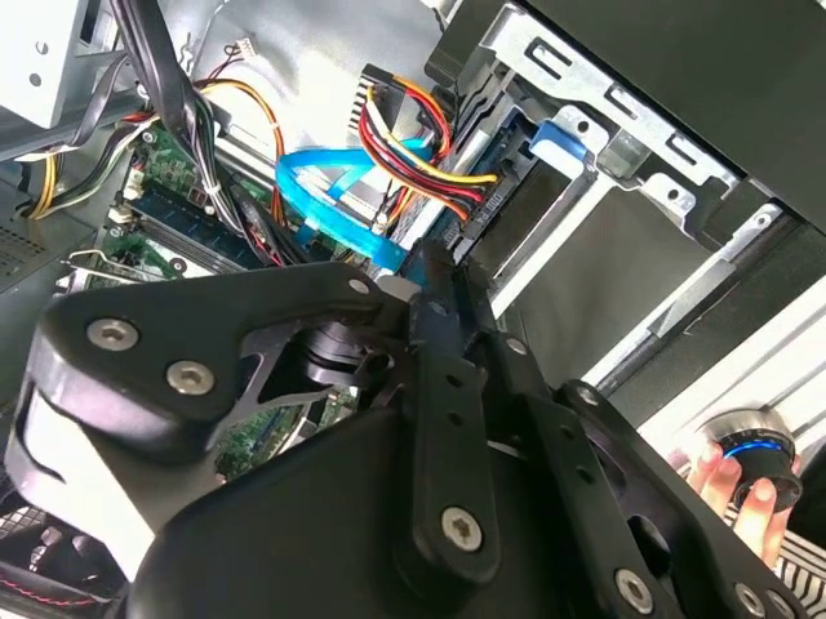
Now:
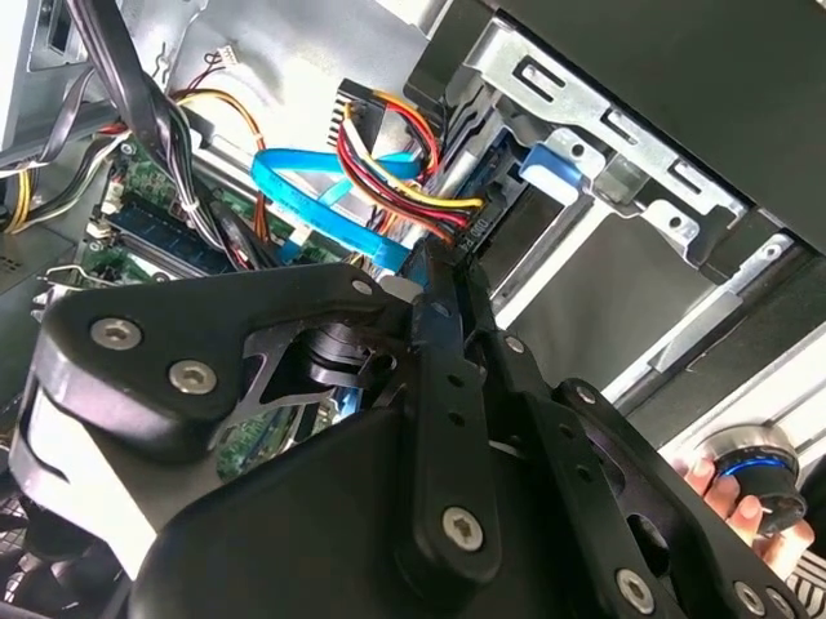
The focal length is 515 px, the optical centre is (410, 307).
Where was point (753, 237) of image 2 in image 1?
[744, 207]
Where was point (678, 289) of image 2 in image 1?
[675, 258]
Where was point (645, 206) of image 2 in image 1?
[645, 180]
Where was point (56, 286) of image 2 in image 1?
[78, 270]
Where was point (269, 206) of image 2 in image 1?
[283, 195]
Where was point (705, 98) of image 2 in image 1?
[699, 75]
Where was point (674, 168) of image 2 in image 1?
[671, 141]
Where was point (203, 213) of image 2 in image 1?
[224, 196]
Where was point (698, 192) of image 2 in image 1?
[694, 164]
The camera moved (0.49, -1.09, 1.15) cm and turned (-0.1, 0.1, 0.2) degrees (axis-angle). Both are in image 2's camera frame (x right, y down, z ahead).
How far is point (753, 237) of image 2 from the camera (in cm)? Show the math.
In image 1: (744, 207)
Lens distortion: small
Without the rotation = (744, 207) rotated by (0.1, -0.1, -0.2) degrees = (742, 205)
Shift in y = 205 − 237 = -32 px
Pixels from centre = 205 − 307 = -102 px
Depth = (focal length × move down − pixels from centre × move ahead) ÷ shift = (515 × (-1.09) − (-102) × 1.15) ÷ (-32) = (-561.35 − (-117.3)) ÷ (-32) = -444.05 ÷ (-32) = 13.9 cm
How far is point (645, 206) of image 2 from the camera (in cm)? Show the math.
In image 1: (645, 180)
Lens distortion: small
Without the rotation = (645, 180) rotated by (0.1, -0.1, -0.2) degrees = (644, 178)
Shift in y = 178 − 206 = -28 px
Pixels from centre = 178 − 307 = -129 px
Depth = (focal length × move down − pixels from centre × move ahead) ÷ shift = (515 × (-1.09) − (-129) × 1.15) ÷ (-28) = (-561.35 − (-148.35)) ÷ (-28) = -413 ÷ (-28) = 14.8 cm
